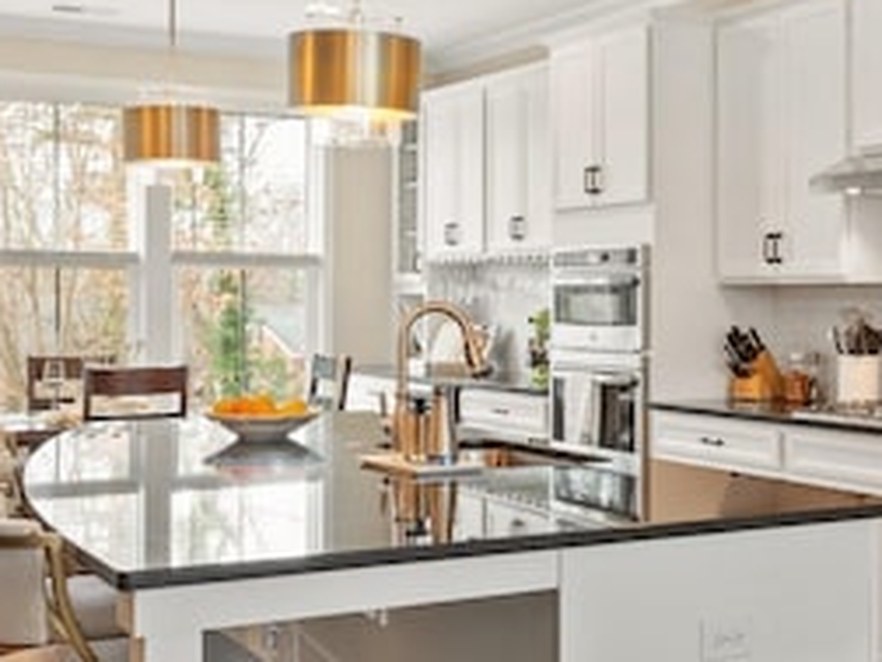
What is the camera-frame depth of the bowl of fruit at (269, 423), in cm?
408.2
